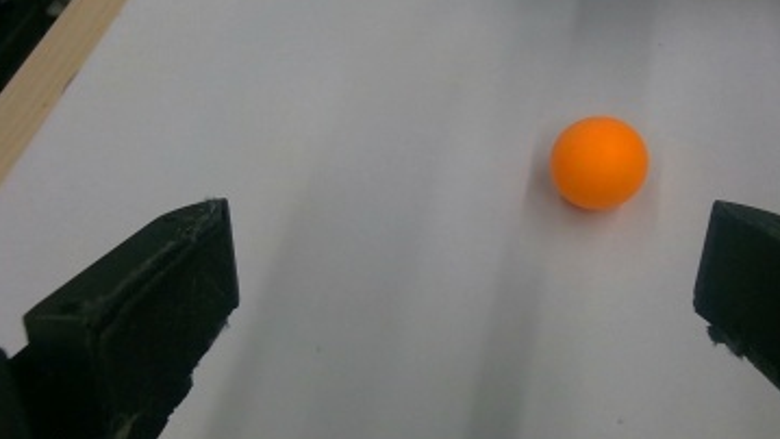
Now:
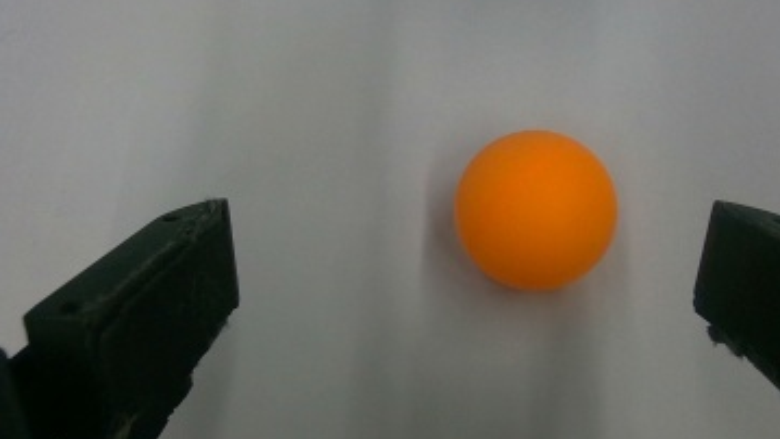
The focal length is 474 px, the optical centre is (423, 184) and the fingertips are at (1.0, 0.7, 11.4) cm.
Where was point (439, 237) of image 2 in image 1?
[536, 183]
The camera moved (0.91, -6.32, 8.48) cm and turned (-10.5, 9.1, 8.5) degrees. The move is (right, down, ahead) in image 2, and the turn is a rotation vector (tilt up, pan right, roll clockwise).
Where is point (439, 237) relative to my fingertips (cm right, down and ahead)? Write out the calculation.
In image 1: (536, 183)
Lens distortion: small
Corrected for the turn = (536, 183) rotated by (10.5, -9.1, -8.5) degrees = (452, 85)
Parallax in y = 85 - 237 = -152 px
Pixels from centre = 85 - 184 = -99 px
Depth = (focal length × move down - pixels from centre × move ahead) / parallax = (474 × (-6.32) - (-99) × 8.48) / (-152) = (-2995.68 - (-839.52)) / (-152) = -2156.16 / (-152) = 14.2 cm
Right of the camera = (x - centre x) × depth / focal length = (439 - 423) × 14.2 / 474 = 0.5 cm
Down from the camera = (y - centre y) × depth / focal length = (237 - 184) × 14.2 / 474 = 1.6 cm
From the fingertips = (right, down, depth) - fingertips = (0.5, 1.6, 14.2) - (1.0, 0.7, 11.4) = (-0.5, 0.9, 2.8) cm
Between the fingers? no
